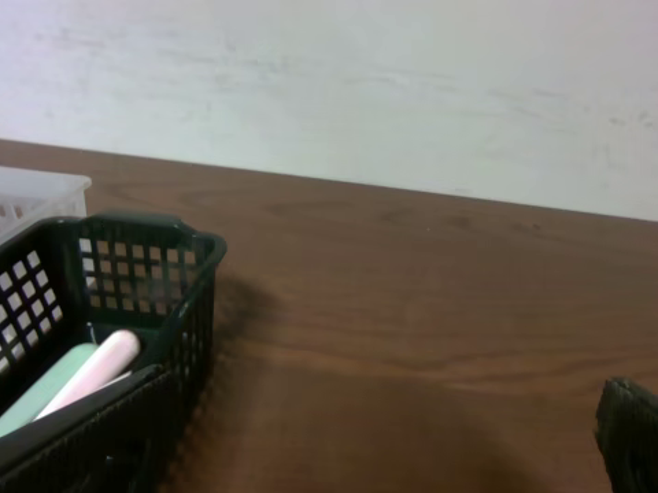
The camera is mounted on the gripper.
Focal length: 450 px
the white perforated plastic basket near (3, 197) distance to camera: 13.4 inches
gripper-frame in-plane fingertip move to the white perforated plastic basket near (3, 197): Left by 11.7 inches; down by 1.5 inches
